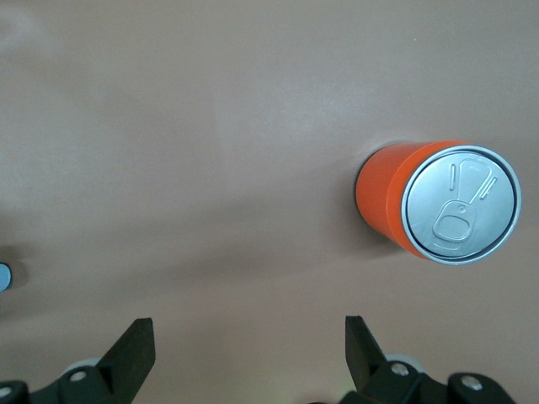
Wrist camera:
Is the can near 444,198 more than 3 inches in width? yes
How far does the can near 444,198 extend at its longest in inches? A rough figure will do. Say it as you would aloud. ten inches
What is the distance between the camera and the can near 444,198 in inches? A rough figure will do. Say it as you would aloud. seventeen inches
